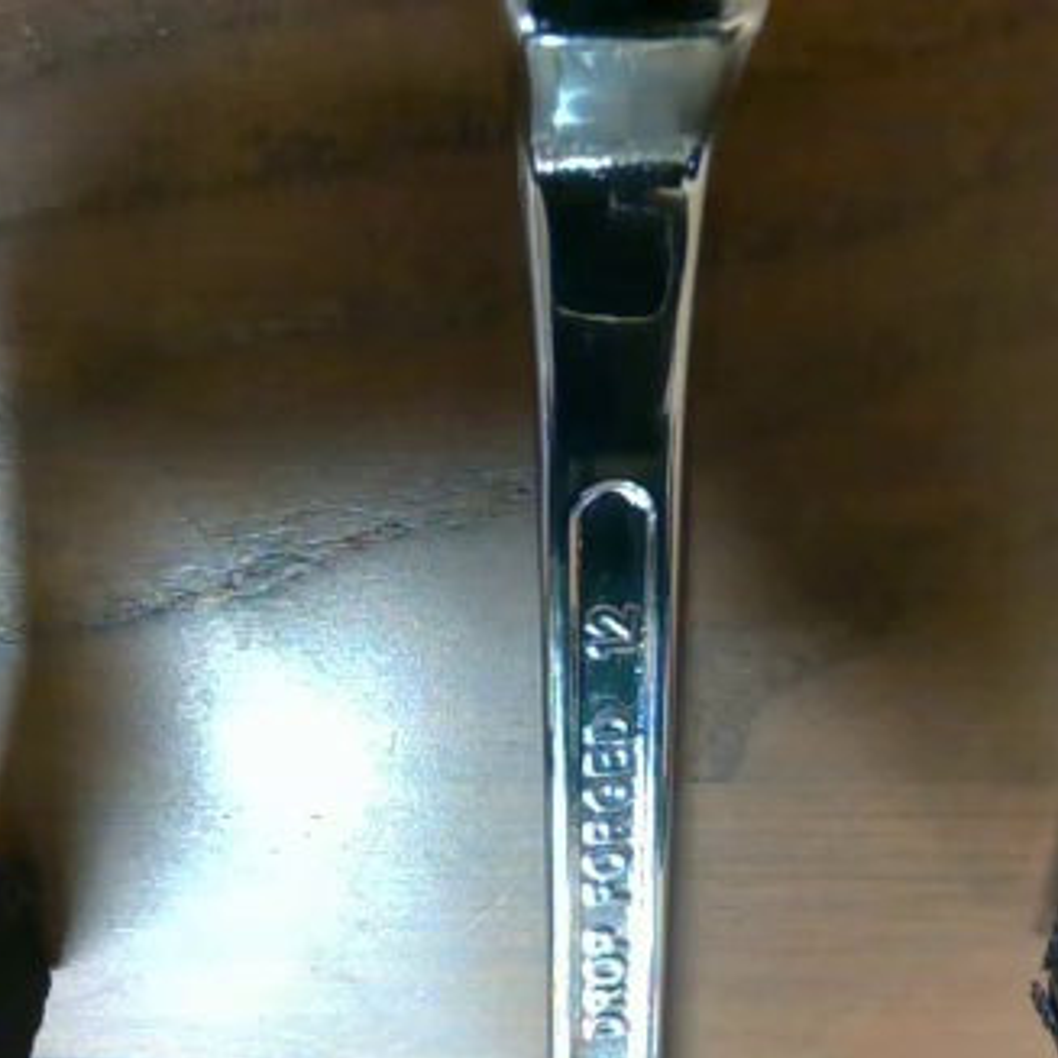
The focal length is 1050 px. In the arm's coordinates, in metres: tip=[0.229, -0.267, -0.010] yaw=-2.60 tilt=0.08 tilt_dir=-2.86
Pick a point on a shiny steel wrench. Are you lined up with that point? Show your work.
Shiny steel wrench: at (632, 63)
Spot straight below the gripper: (530, 954)
Gap right in the picture: about 0.005 m
Gap up in the picture: about 0.073 m
Picture right, in the arm's axes = (cos(yaw), sin(yaw)) = (cos(-2.60), sin(-2.60)) = (-0.857, -0.516)
Picture up, in the arm's axes = (-sin(yaw), cos(yaw)) = (0.516, -0.857)
Move = gap right * picture right + gap up * picture up = 0.005 * (-0.857, -0.516) + 0.073 * (0.516, -0.857) = (0.033, -0.065) m
New position = tip + move = (0.229, -0.267) + (0.033, -0.065) = (0.262, -0.332) m
Length of the move = sqrt(0.033^2 + (-0.065)^2) = 0.073 m
Lined up (within 0.02 m)? 0.073 >= 0.02, so no
